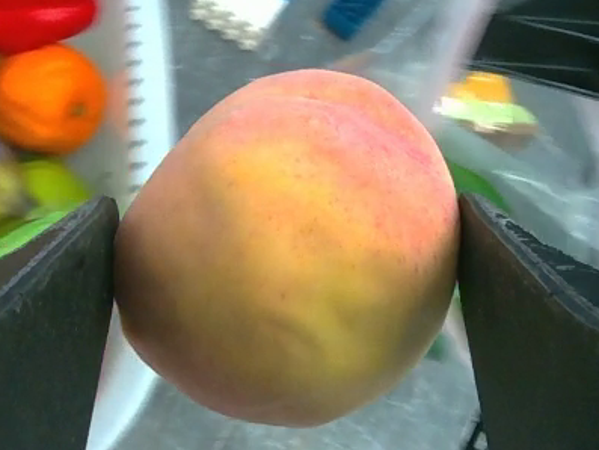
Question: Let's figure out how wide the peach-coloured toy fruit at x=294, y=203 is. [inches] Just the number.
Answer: 2.4

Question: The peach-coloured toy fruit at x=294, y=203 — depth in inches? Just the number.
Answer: 4.6

